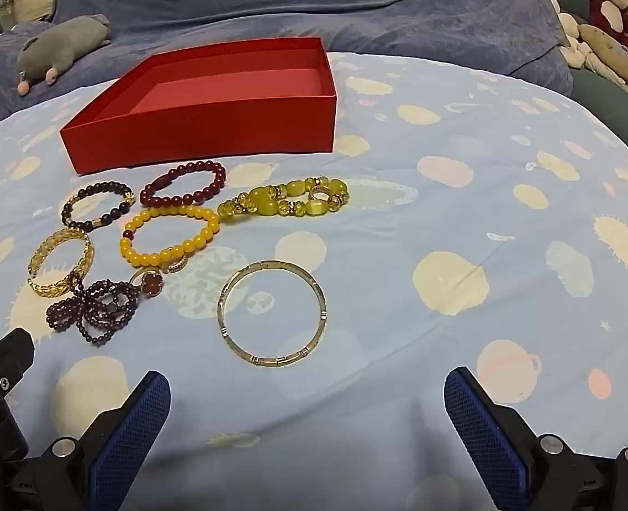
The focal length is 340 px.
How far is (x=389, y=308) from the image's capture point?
0.555 feet

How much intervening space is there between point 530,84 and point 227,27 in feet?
2.798

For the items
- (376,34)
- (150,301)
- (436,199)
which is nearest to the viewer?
(150,301)

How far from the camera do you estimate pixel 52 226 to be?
217mm

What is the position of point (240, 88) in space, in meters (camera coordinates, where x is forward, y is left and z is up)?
(0.371, 0.086, 0.201)

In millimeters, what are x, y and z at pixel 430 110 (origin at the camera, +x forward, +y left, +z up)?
(338, -127, 160)

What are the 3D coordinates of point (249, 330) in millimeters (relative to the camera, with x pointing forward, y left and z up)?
(161, 31, -36)

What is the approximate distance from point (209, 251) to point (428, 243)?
0.131 m

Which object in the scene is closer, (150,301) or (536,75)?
(150,301)

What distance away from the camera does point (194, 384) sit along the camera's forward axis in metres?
0.140

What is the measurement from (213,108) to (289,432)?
0.220 metres

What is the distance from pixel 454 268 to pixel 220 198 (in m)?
0.158

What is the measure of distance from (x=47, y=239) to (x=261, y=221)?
17.1cm

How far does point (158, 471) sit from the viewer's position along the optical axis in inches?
4.38

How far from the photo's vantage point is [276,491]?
0.360ft

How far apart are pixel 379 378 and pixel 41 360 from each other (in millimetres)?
183

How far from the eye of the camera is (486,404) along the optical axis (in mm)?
84

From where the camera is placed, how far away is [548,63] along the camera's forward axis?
85.5 centimetres

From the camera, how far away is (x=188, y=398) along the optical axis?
0.445 feet

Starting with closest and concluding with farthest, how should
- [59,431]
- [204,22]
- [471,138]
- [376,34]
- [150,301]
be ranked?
[59,431]
[150,301]
[471,138]
[376,34]
[204,22]

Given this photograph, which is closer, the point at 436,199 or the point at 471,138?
the point at 436,199

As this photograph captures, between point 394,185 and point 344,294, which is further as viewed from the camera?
point 394,185

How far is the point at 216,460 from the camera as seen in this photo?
117mm
